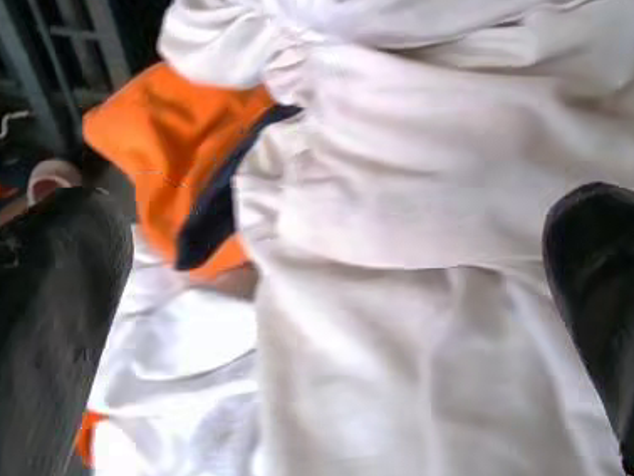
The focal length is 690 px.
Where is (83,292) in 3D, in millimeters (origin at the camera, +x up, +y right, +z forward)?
(-7, -29, 85)

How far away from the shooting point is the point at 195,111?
389 millimetres

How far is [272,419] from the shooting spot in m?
0.235

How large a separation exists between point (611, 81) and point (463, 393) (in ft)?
0.359

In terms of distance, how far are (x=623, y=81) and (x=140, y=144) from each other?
10.36 inches

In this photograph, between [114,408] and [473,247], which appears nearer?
[473,247]

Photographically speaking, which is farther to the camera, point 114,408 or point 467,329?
point 114,408

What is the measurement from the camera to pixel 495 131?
0.704 feet

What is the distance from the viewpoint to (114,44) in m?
1.105

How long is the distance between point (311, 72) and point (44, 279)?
0.653 feet

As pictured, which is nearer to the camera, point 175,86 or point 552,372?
point 552,372

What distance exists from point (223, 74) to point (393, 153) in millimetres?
132

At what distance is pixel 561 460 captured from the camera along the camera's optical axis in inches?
7.68

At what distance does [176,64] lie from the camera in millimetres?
353

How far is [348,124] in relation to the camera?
0.242 meters

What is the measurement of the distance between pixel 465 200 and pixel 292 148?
0.079 metres

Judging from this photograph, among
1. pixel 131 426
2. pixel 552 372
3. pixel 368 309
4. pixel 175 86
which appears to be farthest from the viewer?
pixel 175 86

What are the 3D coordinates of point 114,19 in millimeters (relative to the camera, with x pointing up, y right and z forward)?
(354, -327, 1072)

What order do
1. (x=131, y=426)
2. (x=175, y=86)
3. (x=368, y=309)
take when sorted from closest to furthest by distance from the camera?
(x=368, y=309) → (x=131, y=426) → (x=175, y=86)

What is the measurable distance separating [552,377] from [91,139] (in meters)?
0.322

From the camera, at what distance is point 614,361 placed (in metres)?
0.087

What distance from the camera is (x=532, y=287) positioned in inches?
8.29

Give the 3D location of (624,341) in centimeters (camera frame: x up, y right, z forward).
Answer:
(-1.2, 3.7, 8.4)
